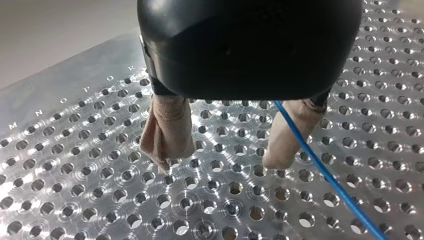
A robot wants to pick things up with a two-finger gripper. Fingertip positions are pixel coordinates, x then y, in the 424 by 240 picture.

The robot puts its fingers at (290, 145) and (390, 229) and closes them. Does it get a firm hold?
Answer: Yes

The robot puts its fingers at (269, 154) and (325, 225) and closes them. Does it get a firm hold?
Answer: No

